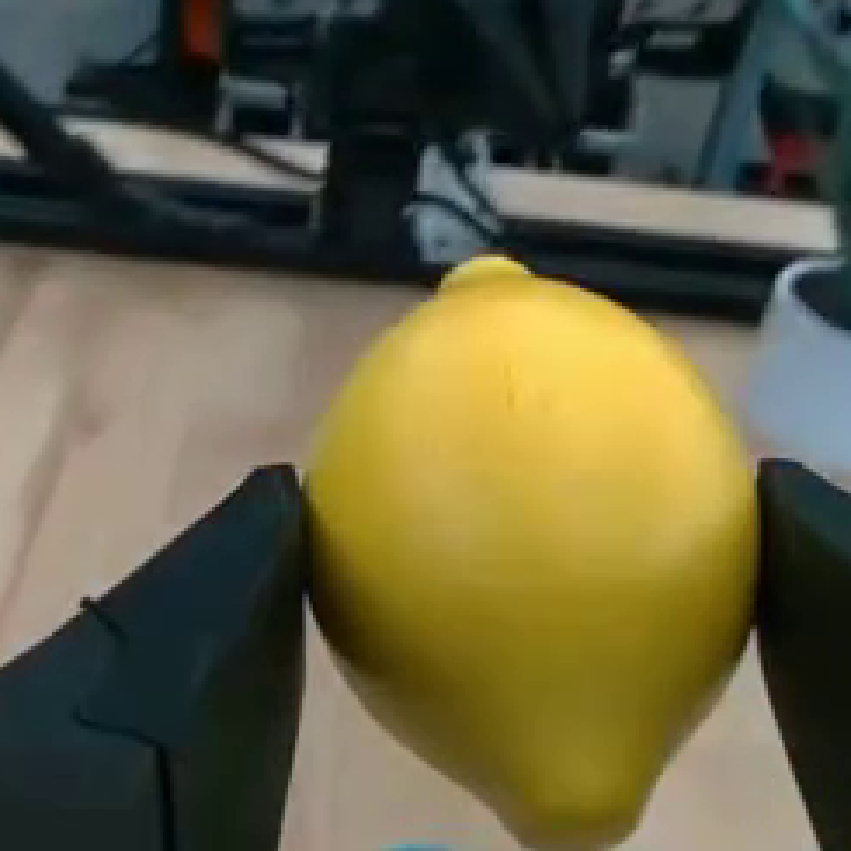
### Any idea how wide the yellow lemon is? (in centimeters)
Approx. 4.2 centimeters.

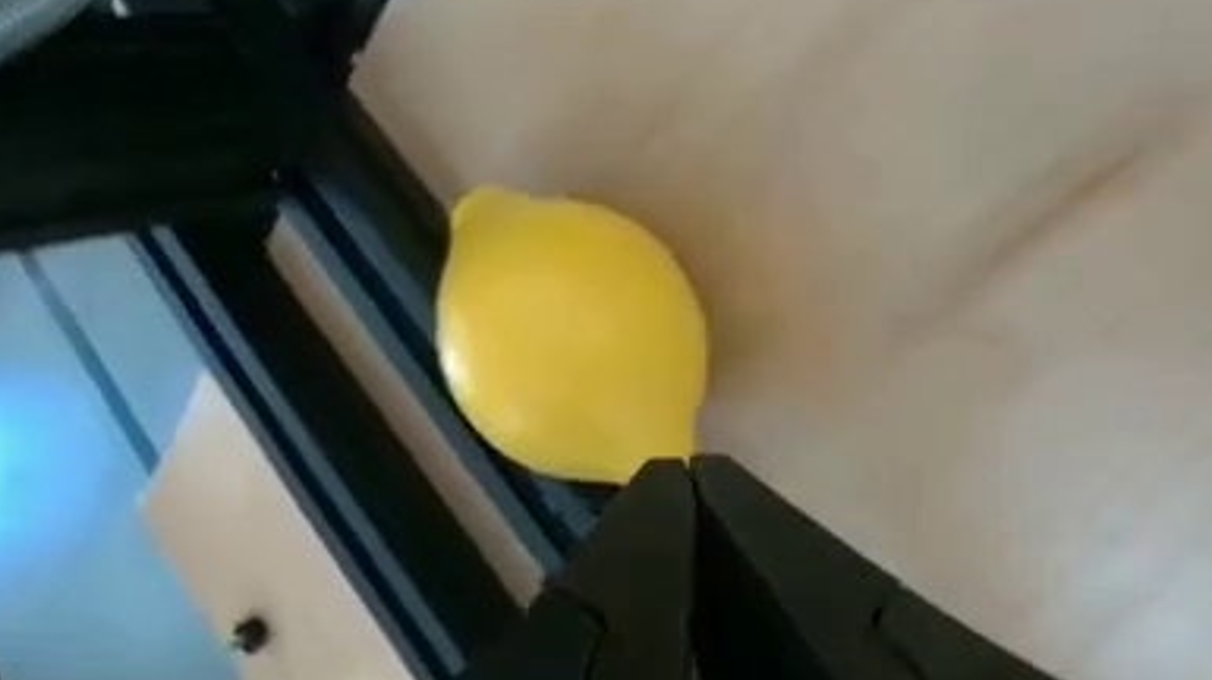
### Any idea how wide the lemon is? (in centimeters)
Approx. 4.6 centimeters.

